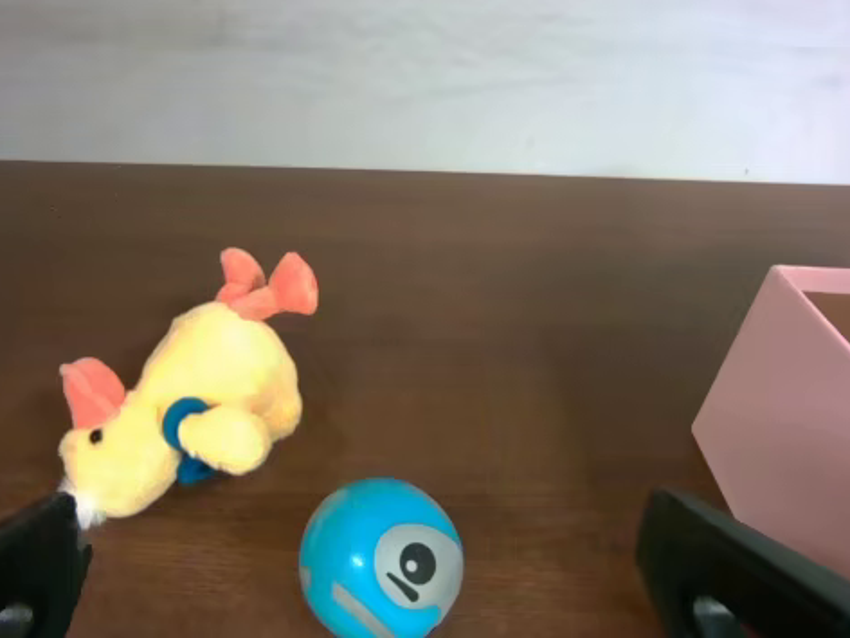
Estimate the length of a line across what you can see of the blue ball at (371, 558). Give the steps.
Real size ≈ 5.5 cm
Edges: (299, 558), (461, 558)
Size in the image = 461 - 299 = 162 px
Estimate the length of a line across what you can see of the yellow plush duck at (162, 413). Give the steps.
Real size ≈ 13.3 cm
Edges: (63, 484), (316, 305)
Size in the image = √((316 - 63)² + (484 - 305)²) = 310 px
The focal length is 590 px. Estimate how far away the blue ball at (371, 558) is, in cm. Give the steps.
Distance = focal length · real size / size in the image = 590 · 5.5 / 162 = 20.0 cm
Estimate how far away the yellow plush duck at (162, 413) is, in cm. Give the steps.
Distance = focal length · real size / size in the image = 590 · 13.3 / 310 = 25.3 cm
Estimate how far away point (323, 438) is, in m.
0.302
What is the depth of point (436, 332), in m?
0.378
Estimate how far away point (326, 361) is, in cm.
35.2
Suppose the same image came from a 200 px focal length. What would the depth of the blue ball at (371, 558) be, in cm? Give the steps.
Distance = focal length · real size / size in the image = 200 · 5.5 / 162 = 6.8 cm
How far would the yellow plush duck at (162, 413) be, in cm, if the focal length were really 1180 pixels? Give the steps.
Distance = focal length · real size / size in the image = 1180 · 13.3 / 310 = 50.6 cm
